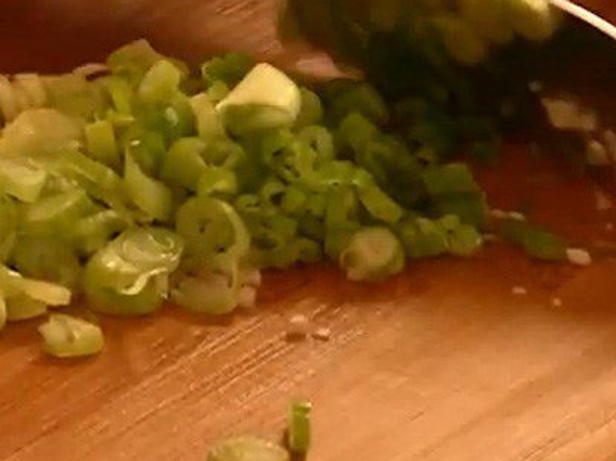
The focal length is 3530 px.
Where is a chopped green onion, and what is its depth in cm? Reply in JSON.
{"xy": [133, 272], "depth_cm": 65.5}
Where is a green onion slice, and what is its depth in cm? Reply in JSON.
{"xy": [249, 460], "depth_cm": 61.4}
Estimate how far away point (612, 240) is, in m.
0.675
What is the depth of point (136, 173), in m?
0.667
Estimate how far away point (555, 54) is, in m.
0.677
